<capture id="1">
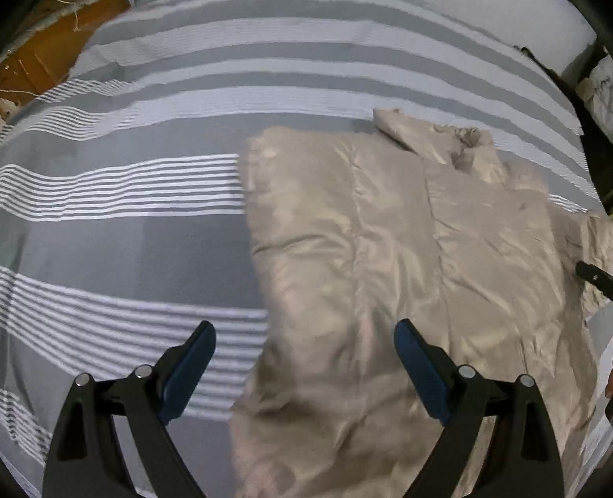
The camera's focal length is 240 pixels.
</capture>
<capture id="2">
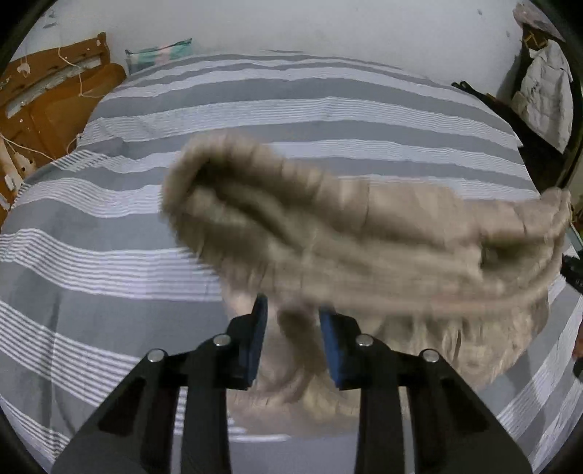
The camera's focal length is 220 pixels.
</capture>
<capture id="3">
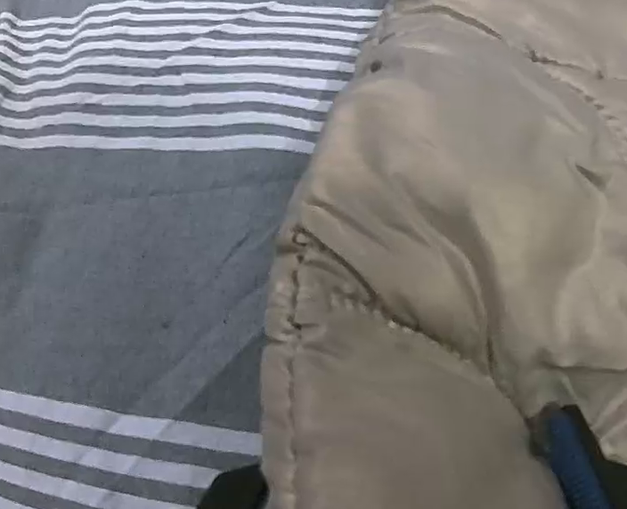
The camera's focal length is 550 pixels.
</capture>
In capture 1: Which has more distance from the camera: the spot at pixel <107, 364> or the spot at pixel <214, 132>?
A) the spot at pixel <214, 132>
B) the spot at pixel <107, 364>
A
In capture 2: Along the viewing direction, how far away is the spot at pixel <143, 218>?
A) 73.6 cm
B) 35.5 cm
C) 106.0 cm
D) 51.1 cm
B
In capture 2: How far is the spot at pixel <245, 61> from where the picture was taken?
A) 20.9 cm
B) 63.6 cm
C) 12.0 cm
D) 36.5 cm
B
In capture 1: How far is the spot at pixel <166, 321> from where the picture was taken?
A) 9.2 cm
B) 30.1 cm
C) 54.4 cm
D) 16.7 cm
D
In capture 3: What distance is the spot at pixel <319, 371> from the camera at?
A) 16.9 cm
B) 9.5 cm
B
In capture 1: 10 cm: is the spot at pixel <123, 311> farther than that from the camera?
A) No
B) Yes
B
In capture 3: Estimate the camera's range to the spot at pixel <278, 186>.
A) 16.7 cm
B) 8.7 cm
A
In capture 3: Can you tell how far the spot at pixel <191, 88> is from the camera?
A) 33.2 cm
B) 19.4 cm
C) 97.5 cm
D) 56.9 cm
B
